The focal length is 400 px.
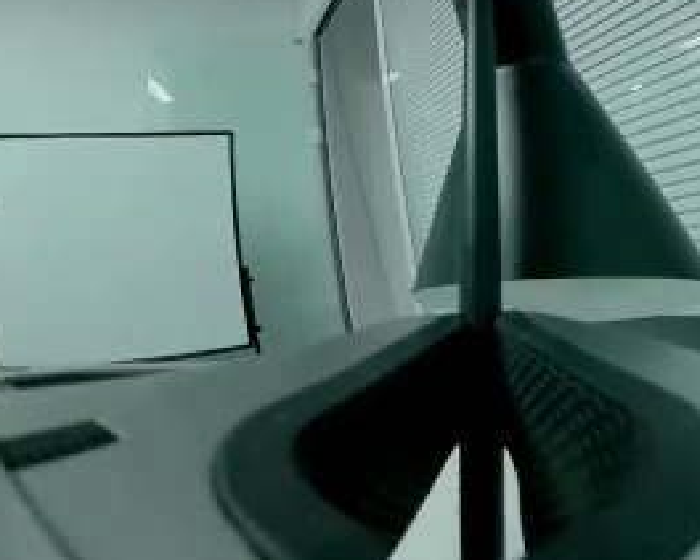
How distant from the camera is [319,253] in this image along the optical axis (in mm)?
2123

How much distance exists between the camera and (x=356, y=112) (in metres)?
1.978

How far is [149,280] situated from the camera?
1629 mm

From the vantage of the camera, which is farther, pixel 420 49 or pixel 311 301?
pixel 311 301

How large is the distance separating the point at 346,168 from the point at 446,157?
1197mm

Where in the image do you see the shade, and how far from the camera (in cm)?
[558, 197], 11.8 cm

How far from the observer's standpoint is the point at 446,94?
906mm

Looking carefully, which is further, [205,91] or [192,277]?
[205,91]

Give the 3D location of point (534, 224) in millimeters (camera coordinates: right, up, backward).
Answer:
(59, 16, -123)

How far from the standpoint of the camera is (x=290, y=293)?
6.913 feet

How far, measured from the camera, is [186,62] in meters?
1.951

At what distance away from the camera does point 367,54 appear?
1710 mm

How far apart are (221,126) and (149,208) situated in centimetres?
64.4

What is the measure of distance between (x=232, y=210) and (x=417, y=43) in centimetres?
104.1

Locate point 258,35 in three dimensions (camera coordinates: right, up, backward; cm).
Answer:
(-58.4, 126.5, -200.1)

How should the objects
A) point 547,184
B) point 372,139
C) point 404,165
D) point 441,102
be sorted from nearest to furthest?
point 547,184 → point 441,102 → point 404,165 → point 372,139

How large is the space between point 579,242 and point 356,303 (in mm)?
2035

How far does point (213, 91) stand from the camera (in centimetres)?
198.7
